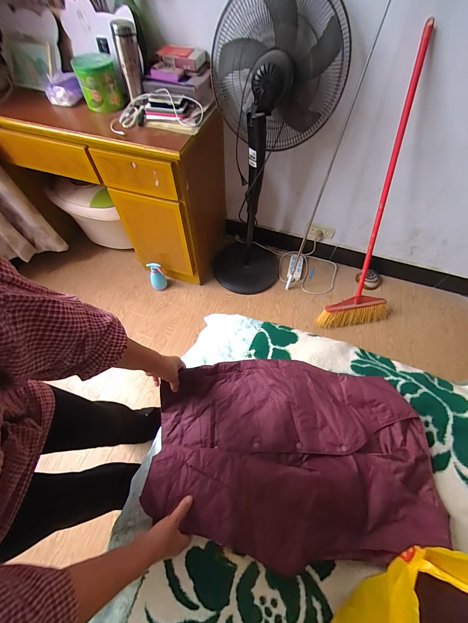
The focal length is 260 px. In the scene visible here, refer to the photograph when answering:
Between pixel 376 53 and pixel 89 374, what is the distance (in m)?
1.15

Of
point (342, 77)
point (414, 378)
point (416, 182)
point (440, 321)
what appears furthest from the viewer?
point (440, 321)

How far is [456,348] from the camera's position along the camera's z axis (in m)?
1.30

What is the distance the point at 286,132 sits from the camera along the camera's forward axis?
96.6cm

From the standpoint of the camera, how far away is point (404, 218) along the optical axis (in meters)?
1.21

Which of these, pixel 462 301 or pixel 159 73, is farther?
pixel 462 301

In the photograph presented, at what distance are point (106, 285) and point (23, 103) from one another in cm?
85.0

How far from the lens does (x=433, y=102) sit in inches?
34.10

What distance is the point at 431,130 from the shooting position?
0.93 m

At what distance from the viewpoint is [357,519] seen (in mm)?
515

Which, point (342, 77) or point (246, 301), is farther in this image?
point (246, 301)

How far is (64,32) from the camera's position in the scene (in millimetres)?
967

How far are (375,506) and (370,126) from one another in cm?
119.7

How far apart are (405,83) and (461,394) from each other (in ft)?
3.22

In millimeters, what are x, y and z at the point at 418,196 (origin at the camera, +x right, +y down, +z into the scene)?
(797, -498, 1120)

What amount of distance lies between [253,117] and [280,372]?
0.86m

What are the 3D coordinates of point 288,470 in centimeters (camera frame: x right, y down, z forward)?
(10.9, 31.7, 51.6)

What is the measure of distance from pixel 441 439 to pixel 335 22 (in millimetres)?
1190

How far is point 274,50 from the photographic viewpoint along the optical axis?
0.81 metres

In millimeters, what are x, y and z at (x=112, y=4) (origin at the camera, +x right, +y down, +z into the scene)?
(-438, -1111, 937)

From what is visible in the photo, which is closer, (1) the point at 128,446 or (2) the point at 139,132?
(2) the point at 139,132

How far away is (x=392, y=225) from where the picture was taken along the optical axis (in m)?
1.26

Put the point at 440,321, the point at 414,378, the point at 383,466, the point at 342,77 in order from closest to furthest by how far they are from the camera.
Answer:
the point at 383,466 < the point at 414,378 < the point at 342,77 < the point at 440,321
